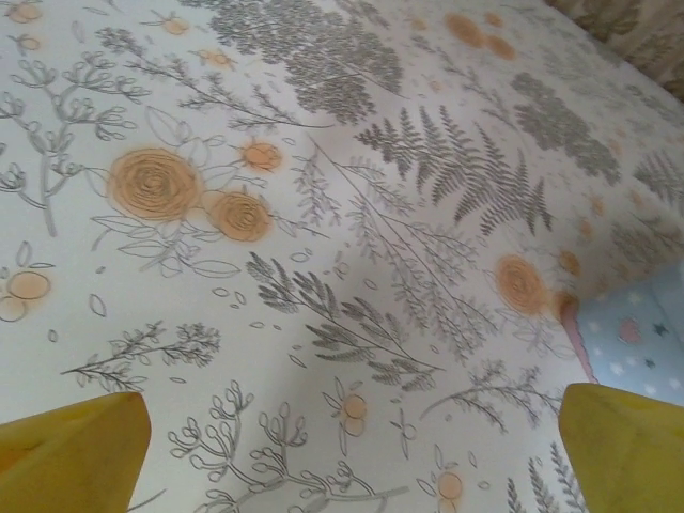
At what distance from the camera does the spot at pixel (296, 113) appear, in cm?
about 24.5 cm

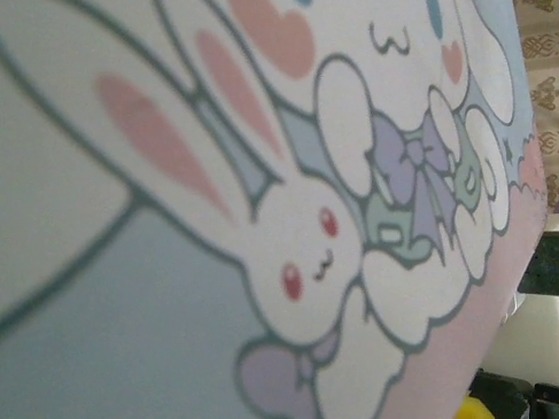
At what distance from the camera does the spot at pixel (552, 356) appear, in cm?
about 17.0 cm

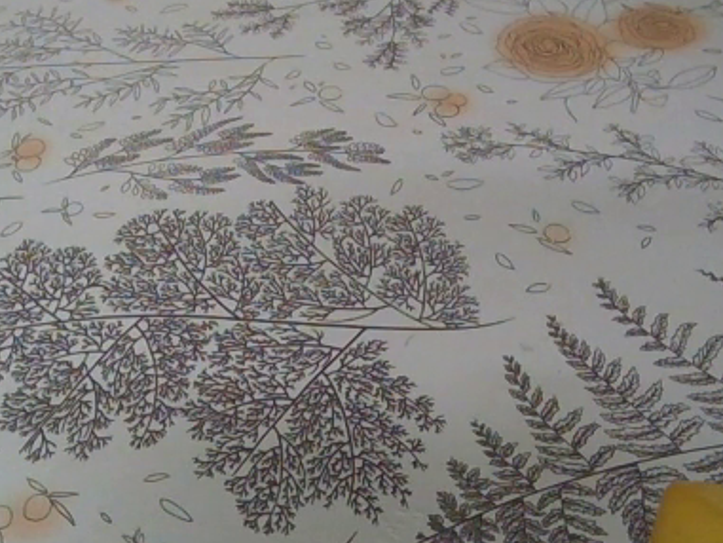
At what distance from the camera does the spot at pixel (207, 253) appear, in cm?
about 21.9 cm

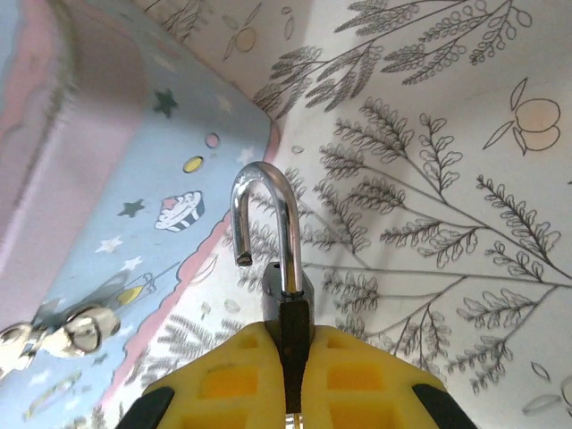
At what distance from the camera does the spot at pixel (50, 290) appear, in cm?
about 9.1 cm

